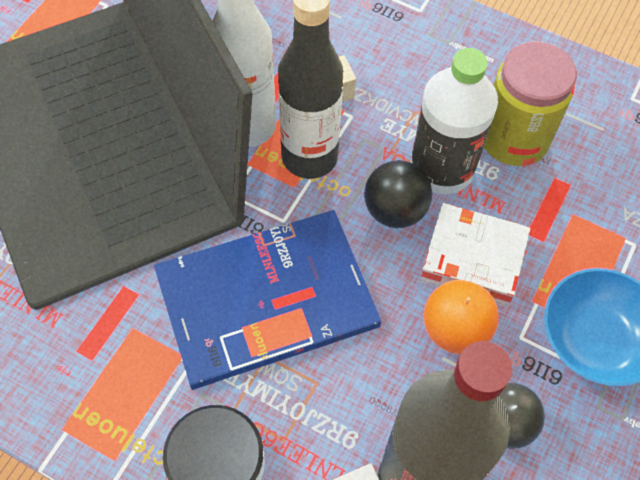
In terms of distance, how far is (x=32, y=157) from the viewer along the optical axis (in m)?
0.882

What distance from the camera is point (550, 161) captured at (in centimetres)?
90.5

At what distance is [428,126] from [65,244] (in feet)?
1.204

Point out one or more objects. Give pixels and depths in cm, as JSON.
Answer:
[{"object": "book", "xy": [265, 298], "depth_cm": 80.9}]

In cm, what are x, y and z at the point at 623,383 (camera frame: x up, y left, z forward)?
(-12.7, -26.8, 75.9)

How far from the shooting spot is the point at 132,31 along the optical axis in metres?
0.961

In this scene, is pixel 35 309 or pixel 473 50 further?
pixel 35 309

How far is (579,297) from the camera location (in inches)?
32.32

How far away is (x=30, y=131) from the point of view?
0.896 meters

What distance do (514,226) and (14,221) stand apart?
0.489 meters

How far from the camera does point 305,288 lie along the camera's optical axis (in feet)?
2.672

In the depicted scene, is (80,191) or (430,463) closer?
(430,463)

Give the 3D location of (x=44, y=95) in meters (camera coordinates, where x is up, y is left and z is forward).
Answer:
(0.154, 0.294, 0.917)

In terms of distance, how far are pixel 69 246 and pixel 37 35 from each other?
27.2 cm

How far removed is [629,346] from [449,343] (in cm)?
17.9

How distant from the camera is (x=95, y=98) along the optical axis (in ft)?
3.006

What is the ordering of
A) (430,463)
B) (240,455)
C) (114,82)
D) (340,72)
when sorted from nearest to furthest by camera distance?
(430,463)
(240,455)
(340,72)
(114,82)

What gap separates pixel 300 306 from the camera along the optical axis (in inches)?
31.73
